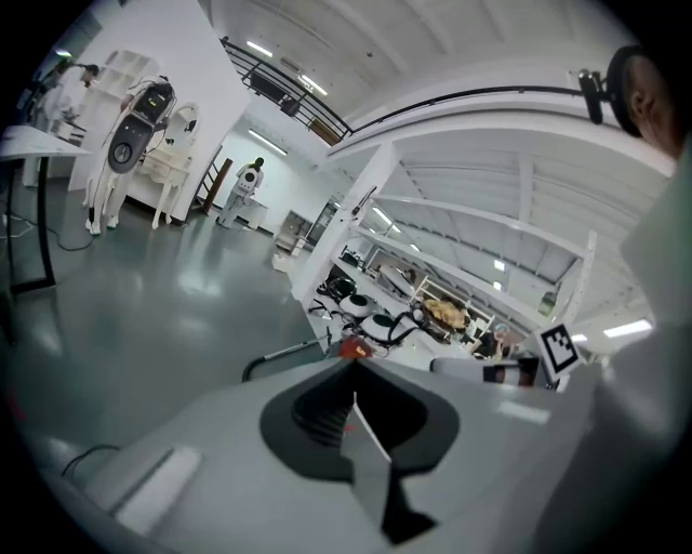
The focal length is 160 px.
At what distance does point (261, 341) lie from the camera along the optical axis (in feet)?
3.535

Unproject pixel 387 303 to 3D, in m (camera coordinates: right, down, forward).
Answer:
(0.273, 0.189, 1.138)

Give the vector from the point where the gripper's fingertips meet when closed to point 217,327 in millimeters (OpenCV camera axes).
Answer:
(-921, 296, 820)

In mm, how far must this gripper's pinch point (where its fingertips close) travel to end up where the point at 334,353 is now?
903

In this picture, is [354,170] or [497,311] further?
[354,170]

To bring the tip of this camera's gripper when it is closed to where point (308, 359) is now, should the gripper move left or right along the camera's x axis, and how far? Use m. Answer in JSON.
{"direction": "left", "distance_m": 0.330}

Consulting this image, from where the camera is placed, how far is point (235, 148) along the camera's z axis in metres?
3.082

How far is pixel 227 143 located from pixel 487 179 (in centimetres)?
550.6

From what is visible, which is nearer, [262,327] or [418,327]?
[418,327]

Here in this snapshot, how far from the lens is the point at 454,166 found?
5.522ft

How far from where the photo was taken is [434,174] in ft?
6.890

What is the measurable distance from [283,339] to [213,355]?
0.568m

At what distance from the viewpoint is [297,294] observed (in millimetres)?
2030

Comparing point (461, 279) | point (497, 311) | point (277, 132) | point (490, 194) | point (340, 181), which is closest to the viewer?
point (461, 279)

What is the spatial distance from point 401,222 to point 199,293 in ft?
7.569

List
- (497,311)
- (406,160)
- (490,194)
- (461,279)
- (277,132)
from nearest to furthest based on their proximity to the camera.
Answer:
(461,279) → (497,311) → (490,194) → (406,160) → (277,132)

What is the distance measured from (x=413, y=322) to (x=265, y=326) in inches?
45.10

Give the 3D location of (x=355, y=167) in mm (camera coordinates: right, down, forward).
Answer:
(119, -2239, 2958)

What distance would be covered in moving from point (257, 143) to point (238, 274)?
4.105 m

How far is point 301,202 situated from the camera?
476.8 centimetres

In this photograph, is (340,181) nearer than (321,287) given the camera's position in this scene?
No

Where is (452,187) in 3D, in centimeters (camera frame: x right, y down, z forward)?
(158.7, -137.8, 208.9)

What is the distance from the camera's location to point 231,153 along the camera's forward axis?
308.9 centimetres

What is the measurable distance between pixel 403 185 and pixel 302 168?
3.230 metres

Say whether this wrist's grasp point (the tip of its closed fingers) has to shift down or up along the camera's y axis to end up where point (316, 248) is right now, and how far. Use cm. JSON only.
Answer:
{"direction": "up", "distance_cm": 41.6}

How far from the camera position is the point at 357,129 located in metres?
3.198

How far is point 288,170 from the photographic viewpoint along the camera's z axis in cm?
412.0
